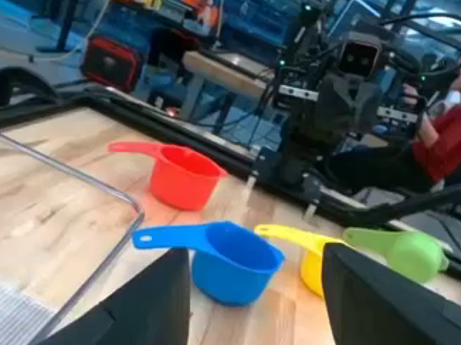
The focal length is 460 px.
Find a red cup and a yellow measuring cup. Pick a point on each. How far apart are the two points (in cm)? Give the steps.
Red cup: pixel (187, 173), depth ≈ 54.3 cm
Yellow measuring cup: pixel (311, 242), depth ≈ 51.0 cm
Difference in the image plane ≈ 15.8 cm
Depth difference = 54.3 - 51.0 = 3.3 cm
Straight-line distance = sqrt(difference in the image plane^2 + depth difference^2) = sqrt(15.8^2 + 3.3^2) = 16.1 cm
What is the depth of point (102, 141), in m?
0.667
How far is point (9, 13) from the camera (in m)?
4.222
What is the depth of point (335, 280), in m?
0.095
